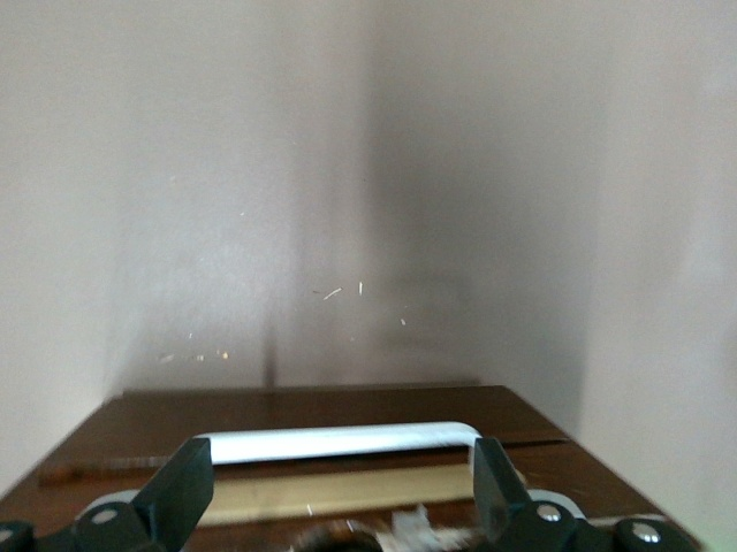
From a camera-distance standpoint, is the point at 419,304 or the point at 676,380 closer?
the point at 419,304

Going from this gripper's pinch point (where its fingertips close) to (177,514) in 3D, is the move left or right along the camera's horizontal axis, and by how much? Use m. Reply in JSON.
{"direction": "left", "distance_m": 0.044}

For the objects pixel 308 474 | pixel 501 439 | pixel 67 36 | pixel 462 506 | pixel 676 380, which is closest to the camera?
pixel 462 506

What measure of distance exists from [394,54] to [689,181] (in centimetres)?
29.5

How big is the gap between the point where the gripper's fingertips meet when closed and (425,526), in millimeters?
80

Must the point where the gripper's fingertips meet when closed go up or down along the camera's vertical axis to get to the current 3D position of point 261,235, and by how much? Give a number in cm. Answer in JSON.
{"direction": "up", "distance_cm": 9.9}

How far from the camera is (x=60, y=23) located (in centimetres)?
31.1

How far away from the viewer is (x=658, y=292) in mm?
420

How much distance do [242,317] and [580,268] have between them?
301mm

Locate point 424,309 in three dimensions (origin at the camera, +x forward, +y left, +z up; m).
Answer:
(0.385, -0.045, -0.025)

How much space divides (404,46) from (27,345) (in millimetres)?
373

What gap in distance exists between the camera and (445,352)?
0.393 metres

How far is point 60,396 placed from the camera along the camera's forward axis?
345 mm

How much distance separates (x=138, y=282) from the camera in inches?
13.51

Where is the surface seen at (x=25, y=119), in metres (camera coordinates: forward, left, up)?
(0.316, 0.247, 0.116)

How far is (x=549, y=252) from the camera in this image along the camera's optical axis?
39.7 cm

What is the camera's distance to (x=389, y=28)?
0.349 meters

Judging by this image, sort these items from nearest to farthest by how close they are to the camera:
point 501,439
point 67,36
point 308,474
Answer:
point 308,474
point 501,439
point 67,36

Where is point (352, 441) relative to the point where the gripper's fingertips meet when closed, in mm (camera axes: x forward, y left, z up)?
(64, -1, -20)

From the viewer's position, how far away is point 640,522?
98 mm

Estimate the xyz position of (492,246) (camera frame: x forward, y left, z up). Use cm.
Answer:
(38.8, -10.4, 3.0)

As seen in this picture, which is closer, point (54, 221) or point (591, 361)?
point (54, 221)

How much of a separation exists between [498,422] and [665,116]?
314mm

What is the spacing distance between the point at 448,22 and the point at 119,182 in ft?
0.936

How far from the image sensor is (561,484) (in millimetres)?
245

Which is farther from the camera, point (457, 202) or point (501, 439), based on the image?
point (457, 202)

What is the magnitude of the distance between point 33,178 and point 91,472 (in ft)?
0.708
